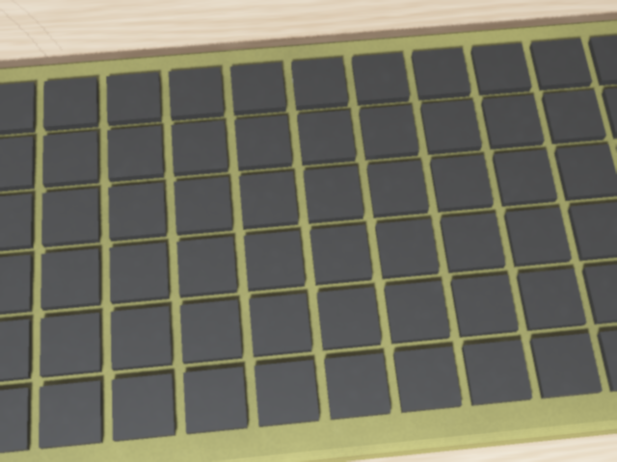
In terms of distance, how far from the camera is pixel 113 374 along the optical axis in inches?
9.44

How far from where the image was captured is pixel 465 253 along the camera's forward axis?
0.25 meters

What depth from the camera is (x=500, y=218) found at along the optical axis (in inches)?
10.20

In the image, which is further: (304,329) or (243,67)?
(243,67)

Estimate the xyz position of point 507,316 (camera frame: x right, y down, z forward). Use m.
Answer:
(0.055, 0.023, 0.244)

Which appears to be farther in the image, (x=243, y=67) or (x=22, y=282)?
(x=243, y=67)

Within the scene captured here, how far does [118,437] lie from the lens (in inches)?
9.07

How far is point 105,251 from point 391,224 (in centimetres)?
8.2

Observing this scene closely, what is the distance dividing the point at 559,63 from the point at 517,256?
68 mm

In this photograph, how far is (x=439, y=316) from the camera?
0.801 feet

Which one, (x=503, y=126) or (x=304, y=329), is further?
(x=503, y=126)

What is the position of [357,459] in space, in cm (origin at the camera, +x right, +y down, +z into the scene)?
(1.3, 6.2, 24.2)

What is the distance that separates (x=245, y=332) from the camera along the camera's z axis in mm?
245

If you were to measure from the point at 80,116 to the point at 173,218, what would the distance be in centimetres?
4.3

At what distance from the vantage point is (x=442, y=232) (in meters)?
0.26

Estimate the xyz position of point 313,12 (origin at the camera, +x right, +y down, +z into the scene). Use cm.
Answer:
(0.2, -7.5, 30.3)

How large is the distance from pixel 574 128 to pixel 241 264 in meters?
0.11

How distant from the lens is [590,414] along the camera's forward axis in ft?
0.78

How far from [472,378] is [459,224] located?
45 mm

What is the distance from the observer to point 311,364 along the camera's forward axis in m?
0.24

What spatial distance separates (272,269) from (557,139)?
0.10 m
